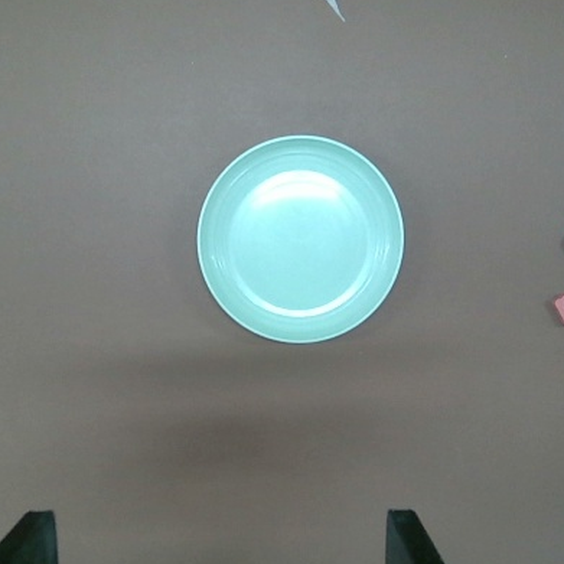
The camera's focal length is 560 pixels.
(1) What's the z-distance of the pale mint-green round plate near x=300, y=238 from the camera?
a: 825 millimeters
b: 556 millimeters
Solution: b: 556 millimeters
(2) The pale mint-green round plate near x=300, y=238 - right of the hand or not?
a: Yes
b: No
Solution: a: Yes
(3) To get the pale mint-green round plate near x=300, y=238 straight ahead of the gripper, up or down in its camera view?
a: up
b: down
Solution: a: up
